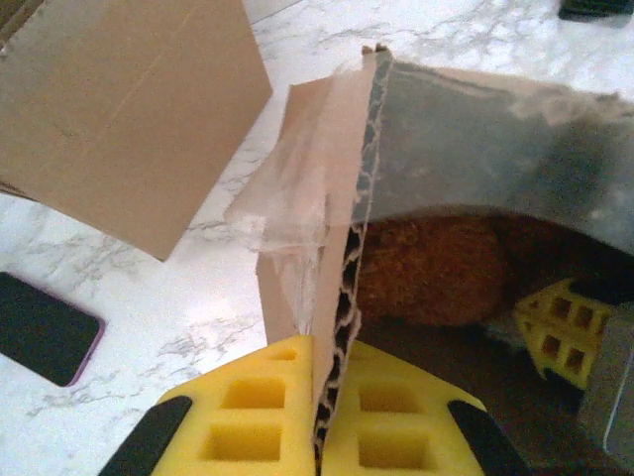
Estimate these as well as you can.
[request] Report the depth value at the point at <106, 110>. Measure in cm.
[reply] 26.1
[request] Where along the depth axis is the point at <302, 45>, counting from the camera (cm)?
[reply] 46.8
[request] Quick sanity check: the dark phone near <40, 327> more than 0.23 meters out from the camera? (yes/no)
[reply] Yes
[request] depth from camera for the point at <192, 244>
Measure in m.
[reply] 0.406
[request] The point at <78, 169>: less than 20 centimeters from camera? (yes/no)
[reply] No
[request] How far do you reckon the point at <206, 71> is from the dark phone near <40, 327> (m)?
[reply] 0.306
